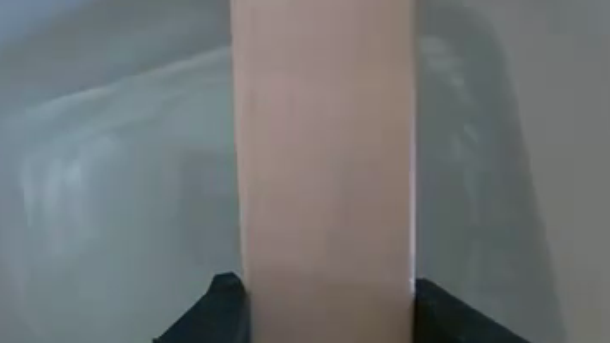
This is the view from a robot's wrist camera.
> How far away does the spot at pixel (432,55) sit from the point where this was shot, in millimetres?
155 millimetres
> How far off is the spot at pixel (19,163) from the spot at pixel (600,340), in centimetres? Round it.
18 centimetres
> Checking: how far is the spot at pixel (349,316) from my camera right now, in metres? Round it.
0.09 metres
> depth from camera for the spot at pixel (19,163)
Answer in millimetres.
164 millimetres
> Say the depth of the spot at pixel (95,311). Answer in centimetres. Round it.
16 centimetres
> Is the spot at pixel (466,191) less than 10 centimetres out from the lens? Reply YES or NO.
NO
